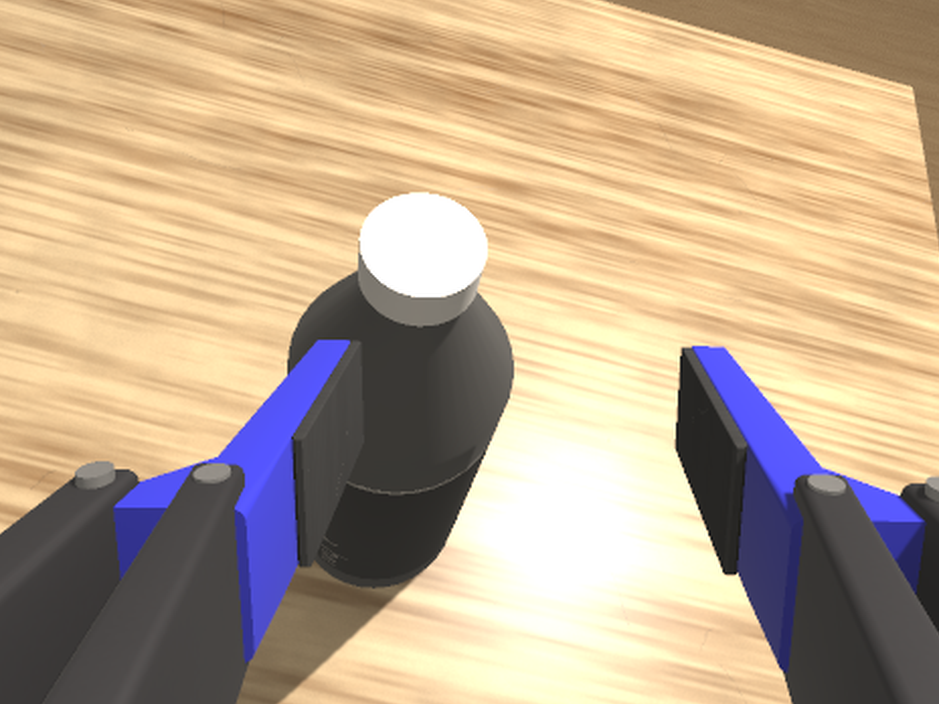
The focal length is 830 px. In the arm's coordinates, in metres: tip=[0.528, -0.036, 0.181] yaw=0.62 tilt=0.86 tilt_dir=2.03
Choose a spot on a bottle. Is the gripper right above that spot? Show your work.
Bottle: at (411, 385)
Going straight down, the gripper lands at: (421, 610)
Error right in the image ~ -0.020 m
Error up in the image ~ 0.020 m
Image right, in the arm's axes = (cos(yaw), sin(yaw)) = (cos(0.62), sin(0.62)) = (0.814, 0.581)
Image up, in the arm's axes = (-sin(yaw), cos(yaw)) = (-0.581, 0.814)
Move = error right * image right + error up * image up = -0.020 * (0.814, 0.581) + 0.020 * (-0.581, 0.814) = (-0.028, 0.005) m
Goal = tip + move = (0.528, -0.036) + (-0.028, 0.005) = (0.500, -0.031) m
Length of the move = sqrt((-0.028)**2 + 0.005**2) = 0.028 m
Lined up (within 0.02 m)? 0.028 >= 0.02, so no
